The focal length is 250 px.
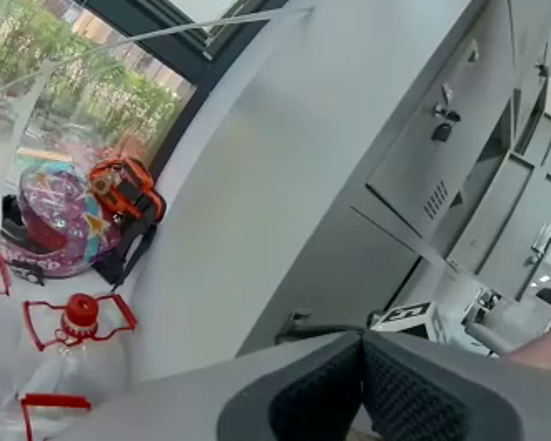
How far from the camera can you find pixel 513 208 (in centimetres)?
52.0

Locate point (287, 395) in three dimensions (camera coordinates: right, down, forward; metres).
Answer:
(0.000, 0.051, 0.066)

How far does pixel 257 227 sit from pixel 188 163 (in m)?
0.385

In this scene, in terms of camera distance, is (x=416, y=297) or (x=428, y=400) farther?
(x=416, y=297)

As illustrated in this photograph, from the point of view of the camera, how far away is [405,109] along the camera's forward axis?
0.243m

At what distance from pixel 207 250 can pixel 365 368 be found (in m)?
0.355

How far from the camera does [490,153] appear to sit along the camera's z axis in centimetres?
59.4

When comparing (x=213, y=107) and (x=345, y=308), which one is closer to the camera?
(x=345, y=308)

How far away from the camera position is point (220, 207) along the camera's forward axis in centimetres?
43.1

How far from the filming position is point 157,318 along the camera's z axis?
495 mm

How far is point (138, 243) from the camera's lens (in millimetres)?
643

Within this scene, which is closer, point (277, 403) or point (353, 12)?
point (277, 403)

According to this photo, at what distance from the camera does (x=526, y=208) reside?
1.622 ft

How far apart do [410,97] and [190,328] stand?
0.445 meters

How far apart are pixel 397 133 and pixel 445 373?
264 millimetres

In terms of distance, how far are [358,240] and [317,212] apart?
0.083 metres

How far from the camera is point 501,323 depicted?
1428 mm

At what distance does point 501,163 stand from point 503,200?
0.122 meters

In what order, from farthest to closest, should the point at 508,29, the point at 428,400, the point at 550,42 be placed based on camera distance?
the point at 550,42
the point at 508,29
the point at 428,400

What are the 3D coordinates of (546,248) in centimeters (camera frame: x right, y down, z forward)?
(75.6, 9.1, 44.0)

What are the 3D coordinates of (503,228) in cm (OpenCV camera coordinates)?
(65.4, 2.9, 53.2)

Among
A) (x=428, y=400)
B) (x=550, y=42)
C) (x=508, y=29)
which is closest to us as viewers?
(x=428, y=400)

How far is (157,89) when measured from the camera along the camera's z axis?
2.519ft
